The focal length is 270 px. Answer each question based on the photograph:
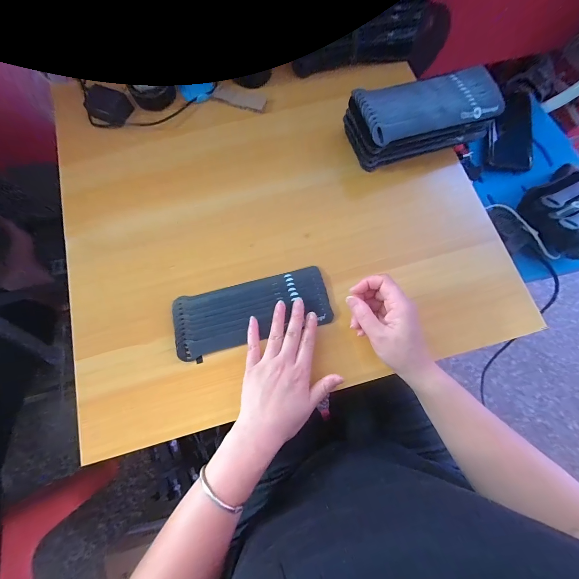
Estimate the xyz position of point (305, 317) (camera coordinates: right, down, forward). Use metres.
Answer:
(0.020, 0.036, 0.343)

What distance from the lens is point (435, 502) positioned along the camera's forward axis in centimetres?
21.3

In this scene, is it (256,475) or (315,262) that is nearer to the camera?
(256,475)

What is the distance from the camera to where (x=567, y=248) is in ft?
1.43

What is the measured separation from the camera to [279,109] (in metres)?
0.48

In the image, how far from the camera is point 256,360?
0.32 m

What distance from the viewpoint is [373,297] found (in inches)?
12.69

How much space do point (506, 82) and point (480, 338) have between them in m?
1.38

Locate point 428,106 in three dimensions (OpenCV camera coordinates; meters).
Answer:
(0.202, -0.266, 0.391)

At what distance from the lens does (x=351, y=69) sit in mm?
495

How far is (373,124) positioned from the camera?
35.8 centimetres

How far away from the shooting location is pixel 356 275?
1.627 ft

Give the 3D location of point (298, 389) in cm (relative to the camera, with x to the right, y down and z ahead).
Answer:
(0.9, 11.0, 29.6)

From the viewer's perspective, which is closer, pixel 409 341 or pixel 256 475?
pixel 256 475

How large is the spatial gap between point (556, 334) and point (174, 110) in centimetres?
122.8

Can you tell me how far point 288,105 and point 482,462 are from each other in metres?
0.58

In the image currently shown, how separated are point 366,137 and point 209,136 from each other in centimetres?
26.5

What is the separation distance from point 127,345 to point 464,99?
59.4cm

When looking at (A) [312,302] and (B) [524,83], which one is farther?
(B) [524,83]

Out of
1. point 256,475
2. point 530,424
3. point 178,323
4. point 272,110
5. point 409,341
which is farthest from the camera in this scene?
point 530,424

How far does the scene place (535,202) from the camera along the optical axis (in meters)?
0.47

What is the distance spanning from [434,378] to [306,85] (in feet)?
1.70

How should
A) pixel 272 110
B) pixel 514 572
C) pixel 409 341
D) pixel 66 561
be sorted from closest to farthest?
pixel 514 572, pixel 409 341, pixel 272 110, pixel 66 561
